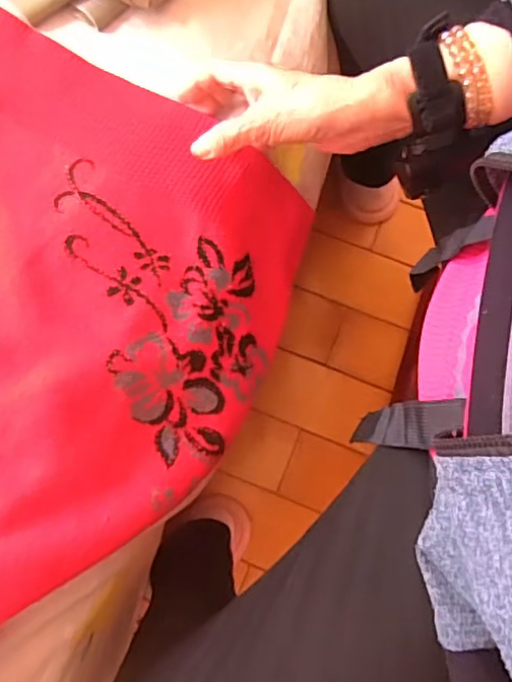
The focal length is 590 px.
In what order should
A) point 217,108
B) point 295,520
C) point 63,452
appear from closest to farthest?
point 63,452
point 217,108
point 295,520

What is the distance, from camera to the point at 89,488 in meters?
0.42

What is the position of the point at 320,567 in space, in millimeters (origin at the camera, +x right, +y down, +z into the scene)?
(44, 147, 409)

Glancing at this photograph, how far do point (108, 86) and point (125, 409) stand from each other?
262 millimetres

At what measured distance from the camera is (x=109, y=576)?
1.508 feet

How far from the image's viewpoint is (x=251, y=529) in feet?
2.58

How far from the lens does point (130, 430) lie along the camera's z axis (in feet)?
1.45

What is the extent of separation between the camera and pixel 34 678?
43.5 cm

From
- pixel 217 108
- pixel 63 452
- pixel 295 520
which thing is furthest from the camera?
pixel 295 520

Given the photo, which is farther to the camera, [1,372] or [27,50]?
[27,50]

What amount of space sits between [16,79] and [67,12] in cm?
7.6

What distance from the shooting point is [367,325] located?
0.83 metres

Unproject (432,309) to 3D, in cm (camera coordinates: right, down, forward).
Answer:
(12.4, -2.3, 40.9)

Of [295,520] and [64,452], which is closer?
[64,452]

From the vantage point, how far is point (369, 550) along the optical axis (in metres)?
0.41

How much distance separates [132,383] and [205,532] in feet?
1.05

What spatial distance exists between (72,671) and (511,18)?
20.57 inches

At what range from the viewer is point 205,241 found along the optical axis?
457 millimetres

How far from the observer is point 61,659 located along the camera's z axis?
444mm

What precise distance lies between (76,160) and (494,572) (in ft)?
1.29

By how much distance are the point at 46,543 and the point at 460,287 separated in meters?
0.32

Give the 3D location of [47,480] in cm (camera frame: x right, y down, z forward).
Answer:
(-13.6, 9.0, 41.5)

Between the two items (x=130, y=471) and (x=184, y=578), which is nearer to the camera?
(x=130, y=471)
